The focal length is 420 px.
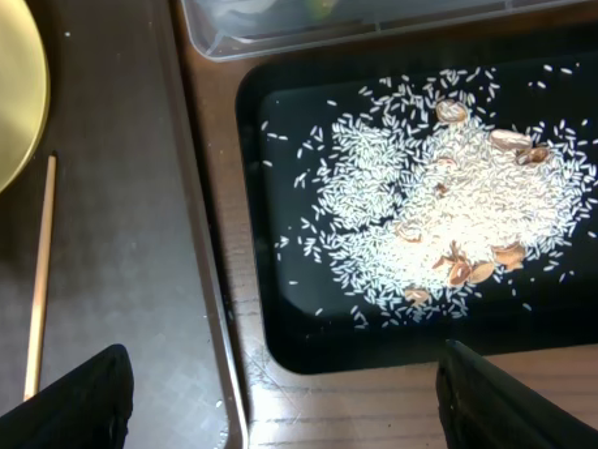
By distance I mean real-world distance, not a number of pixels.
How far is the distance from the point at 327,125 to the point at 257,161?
52 millimetres

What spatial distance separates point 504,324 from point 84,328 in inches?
11.50

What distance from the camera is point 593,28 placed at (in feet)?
0.859

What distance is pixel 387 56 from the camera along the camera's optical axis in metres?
0.272

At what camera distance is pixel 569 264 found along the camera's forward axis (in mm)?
294

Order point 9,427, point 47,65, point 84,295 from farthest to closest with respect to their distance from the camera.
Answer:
point 84,295
point 47,65
point 9,427

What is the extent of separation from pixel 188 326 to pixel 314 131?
159 mm

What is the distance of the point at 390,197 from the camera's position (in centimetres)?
28.5

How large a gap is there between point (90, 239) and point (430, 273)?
0.764 ft

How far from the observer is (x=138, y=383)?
0.966ft

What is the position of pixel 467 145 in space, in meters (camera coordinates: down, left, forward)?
(-0.052, -0.109, 0.282)

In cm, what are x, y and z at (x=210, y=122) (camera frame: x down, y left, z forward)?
(-6.8, 5.9, 27.8)

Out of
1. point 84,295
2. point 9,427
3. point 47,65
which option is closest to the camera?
point 9,427

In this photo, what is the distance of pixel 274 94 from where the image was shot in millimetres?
276

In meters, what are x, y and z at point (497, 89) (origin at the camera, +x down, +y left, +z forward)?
(-0.087, -0.128, 0.279)

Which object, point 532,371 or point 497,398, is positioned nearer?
point 497,398

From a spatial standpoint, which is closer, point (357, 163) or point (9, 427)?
point (9, 427)

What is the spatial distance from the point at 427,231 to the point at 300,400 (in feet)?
0.487

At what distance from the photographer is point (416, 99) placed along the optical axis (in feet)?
0.914

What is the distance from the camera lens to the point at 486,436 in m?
0.077

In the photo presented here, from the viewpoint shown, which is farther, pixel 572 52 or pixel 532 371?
pixel 532 371

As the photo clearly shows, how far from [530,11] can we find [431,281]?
18.2 centimetres

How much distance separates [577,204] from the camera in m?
0.289
